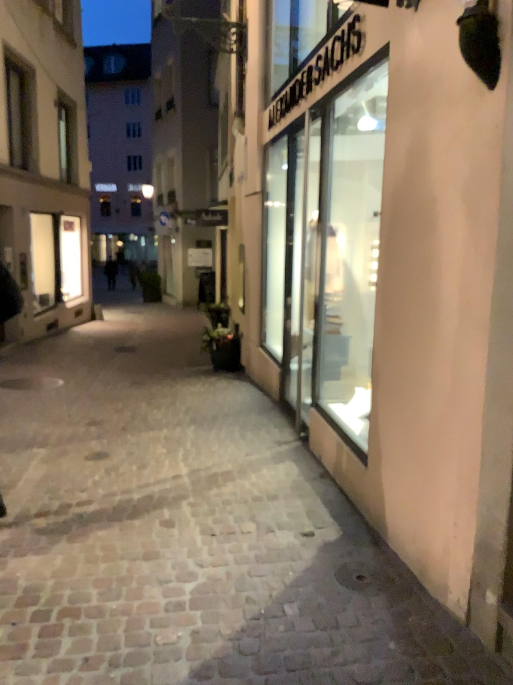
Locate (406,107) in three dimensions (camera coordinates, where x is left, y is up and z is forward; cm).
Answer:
(-69, 104, 261)

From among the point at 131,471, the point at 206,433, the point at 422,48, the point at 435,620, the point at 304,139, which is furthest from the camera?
the point at 206,433

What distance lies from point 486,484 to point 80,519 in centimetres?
211

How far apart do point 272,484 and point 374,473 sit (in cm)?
79

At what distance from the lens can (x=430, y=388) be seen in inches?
94.9

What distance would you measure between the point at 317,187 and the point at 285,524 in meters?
2.33

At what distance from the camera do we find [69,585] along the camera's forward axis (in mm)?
2445

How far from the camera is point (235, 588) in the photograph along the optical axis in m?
2.43

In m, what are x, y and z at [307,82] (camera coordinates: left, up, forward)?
(-0.39, 1.90, 4.32)

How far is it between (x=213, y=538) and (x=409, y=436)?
109 cm

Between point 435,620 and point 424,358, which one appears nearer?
point 435,620

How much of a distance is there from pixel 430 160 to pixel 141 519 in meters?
2.28

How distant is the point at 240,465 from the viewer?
3869 mm

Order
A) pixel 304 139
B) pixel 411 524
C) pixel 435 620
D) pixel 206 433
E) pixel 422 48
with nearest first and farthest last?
pixel 435 620
pixel 422 48
pixel 411 524
pixel 304 139
pixel 206 433

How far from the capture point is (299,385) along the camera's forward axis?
4.42 m

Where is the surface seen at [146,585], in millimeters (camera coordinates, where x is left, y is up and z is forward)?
(462, -1068, 2445)

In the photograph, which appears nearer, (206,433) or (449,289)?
(449,289)

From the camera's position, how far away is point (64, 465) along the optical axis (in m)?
3.91

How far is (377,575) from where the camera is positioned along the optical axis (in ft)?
8.34

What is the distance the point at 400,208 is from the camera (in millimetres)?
2662

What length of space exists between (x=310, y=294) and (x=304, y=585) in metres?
2.26

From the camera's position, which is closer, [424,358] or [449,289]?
[449,289]

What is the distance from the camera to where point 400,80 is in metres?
2.67
